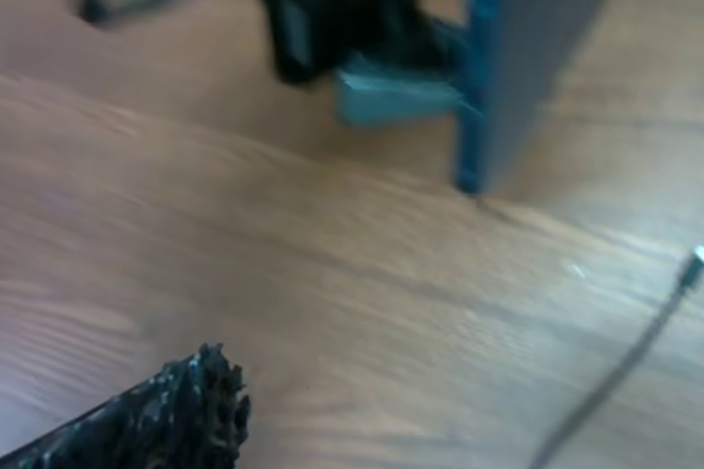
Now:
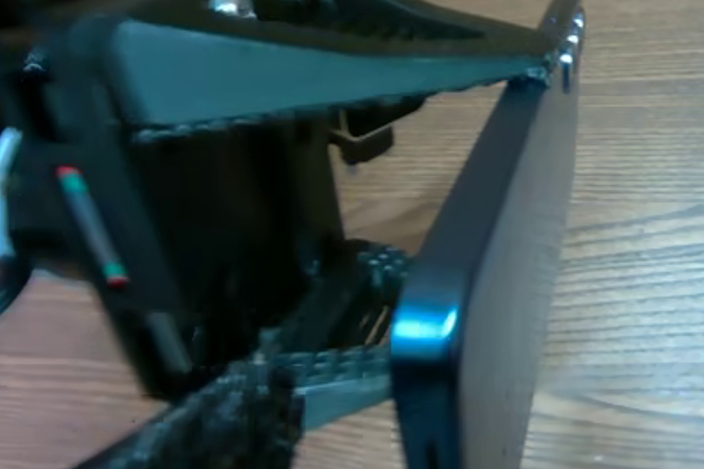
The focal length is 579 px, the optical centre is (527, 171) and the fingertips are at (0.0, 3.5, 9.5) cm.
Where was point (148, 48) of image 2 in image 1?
out of view
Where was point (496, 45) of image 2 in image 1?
out of view
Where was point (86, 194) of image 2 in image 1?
out of view
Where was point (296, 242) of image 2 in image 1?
[384, 0]
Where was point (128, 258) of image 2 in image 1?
out of view
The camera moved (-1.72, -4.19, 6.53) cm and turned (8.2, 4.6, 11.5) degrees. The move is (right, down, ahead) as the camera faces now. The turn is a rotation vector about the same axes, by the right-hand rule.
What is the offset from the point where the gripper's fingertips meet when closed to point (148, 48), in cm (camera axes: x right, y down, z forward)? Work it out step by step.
Match in image 1: out of view, so can't triangulate
Depth by eye ≈ 9.6 cm
Right of the camera = (x - centre x) × depth / focal length = (148 - 527) × 9.6 / 579 = -6.3 cm
Down from the camera = (y - centre y) × depth / focal length = (48 - 171) × 9.6 / 579 = -2.0 cm
Offset = (right, down, depth) - fingertips = (-6.3, -2.0, 9.6) - (0.0, 3.5, 9.5) = (-6.3, -5.5, 0.1) cm
Would closing now pinch that exact spot? no
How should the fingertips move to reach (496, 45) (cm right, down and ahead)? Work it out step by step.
Match in image 1: out of view, so can't triangulate
Depth by eye ≈ 11.9 cm
Right of the camera = (x - centre x) × depth / focal length = (496 - 527) × 11.9 / 579 = -0.6 cm
Down from the camera = (y - centre y) × depth / focal length = (45 - 171) × 11.9 / 579 = -2.6 cm
Offset = (right, down, depth) - fingertips = (-0.6, -2.6, 11.9) - (0.0, 3.5, 9.5) = (-0.6, -6.1, 2.4) cm
Would closing now pinch that exact spot? no
